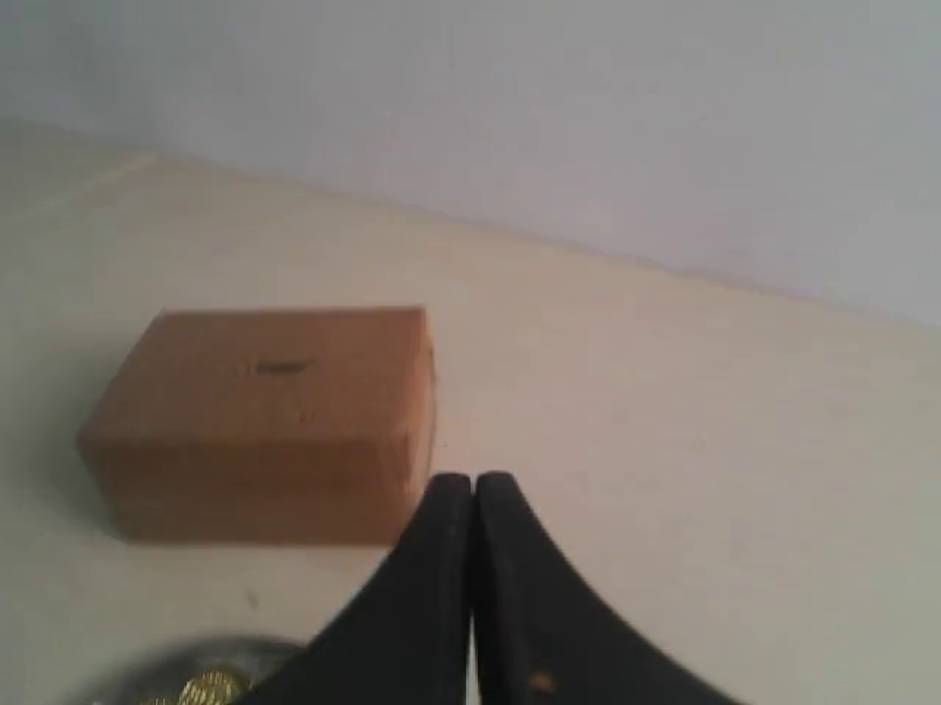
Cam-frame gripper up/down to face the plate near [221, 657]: down
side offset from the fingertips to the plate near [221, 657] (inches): 5.3 left
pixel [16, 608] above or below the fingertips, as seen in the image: below
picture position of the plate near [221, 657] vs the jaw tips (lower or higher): lower
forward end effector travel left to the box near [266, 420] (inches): 10.7
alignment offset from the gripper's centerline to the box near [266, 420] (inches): 4.5 left / 4.9 down
